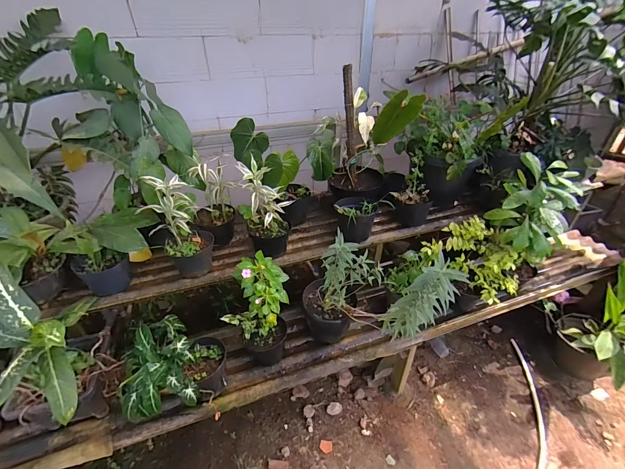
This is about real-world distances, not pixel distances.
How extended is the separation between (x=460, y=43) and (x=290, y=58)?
47.13 inches

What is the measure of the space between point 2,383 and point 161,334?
0.425 m

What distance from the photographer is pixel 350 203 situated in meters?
1.358

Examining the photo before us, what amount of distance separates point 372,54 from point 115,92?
59.18 inches

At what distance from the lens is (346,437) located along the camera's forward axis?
1.405m

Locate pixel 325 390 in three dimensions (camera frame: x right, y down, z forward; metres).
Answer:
(0.068, 0.805, 1.601)

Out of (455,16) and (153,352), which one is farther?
(455,16)

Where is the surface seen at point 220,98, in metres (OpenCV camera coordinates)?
(-0.527, -0.781, 1.786)

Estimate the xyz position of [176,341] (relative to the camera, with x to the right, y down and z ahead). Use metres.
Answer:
(-0.434, 0.342, 0.992)

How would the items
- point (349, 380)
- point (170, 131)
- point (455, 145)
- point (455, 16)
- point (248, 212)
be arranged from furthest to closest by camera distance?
point (455, 16), point (349, 380), point (455, 145), point (248, 212), point (170, 131)

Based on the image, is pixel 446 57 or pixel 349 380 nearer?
pixel 349 380

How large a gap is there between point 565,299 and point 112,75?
8.924 ft

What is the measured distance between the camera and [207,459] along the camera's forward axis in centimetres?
137.6

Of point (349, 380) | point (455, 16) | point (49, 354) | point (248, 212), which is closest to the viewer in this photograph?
point (49, 354)

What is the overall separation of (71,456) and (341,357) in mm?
926

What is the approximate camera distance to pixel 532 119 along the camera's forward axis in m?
1.650

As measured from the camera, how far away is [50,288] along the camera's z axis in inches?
42.03

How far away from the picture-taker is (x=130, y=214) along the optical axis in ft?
3.881

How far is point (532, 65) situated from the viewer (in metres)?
1.969

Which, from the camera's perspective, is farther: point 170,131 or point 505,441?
point 505,441

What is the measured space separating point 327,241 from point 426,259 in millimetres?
420

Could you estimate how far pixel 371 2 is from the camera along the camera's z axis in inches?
70.70

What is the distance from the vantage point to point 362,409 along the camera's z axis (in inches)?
59.56
